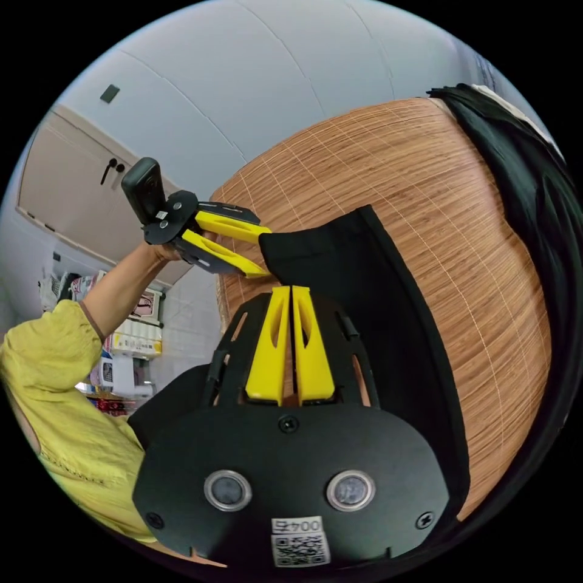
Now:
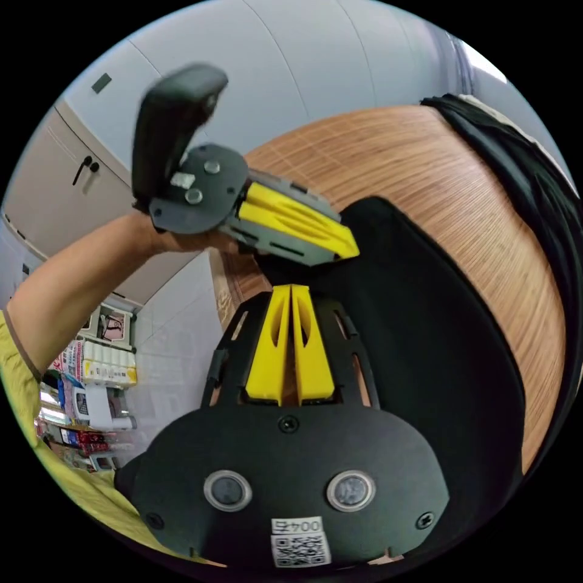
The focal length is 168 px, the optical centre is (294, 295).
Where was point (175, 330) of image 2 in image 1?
[200, 309]
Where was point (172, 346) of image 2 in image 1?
[196, 323]
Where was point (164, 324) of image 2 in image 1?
[190, 303]
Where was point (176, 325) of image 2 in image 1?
[200, 304]
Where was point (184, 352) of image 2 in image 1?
[206, 329]
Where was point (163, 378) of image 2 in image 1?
[185, 351]
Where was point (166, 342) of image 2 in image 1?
[190, 319]
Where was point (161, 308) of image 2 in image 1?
[188, 289]
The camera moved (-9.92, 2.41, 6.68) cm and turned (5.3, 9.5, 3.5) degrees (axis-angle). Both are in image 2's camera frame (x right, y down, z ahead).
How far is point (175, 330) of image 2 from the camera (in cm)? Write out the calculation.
Same point in image 1: (200, 309)
Lens distortion: too large to triangulate
Depth ≈ 101.9 cm
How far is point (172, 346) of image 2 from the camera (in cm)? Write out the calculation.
Same point in image 1: (196, 323)
Lens distortion: too large to triangulate
Depth ≈ 99.8 cm
